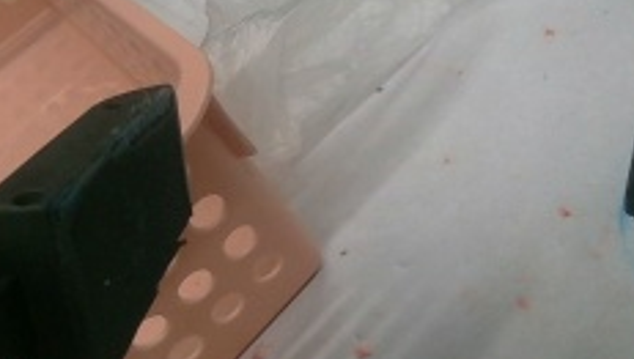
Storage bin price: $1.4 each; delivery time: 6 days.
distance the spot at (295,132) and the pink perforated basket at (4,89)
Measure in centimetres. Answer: Roughly 18.9cm.
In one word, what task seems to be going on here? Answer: Unclear
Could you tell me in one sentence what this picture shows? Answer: A dark gripper finger reaches in front of a pinkish-orange plastic container with holes, which sits on a pale surface dotted with small reddish specks beside some crumpled clear plastic.
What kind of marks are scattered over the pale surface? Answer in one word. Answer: Specks
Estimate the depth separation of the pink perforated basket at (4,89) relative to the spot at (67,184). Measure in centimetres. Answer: Around 25.4cm, I think.
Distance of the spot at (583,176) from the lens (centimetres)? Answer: Depth: 16.5cm.
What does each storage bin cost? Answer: $1.4 each
